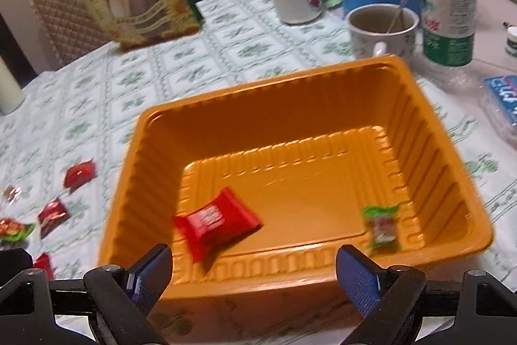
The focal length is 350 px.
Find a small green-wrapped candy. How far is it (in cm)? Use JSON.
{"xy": [381, 224], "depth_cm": 26.0}
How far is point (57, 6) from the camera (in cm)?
109.5
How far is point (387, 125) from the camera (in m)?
0.329
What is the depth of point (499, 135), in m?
0.298
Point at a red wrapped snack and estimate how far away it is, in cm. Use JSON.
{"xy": [215, 219], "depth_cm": 28.8}
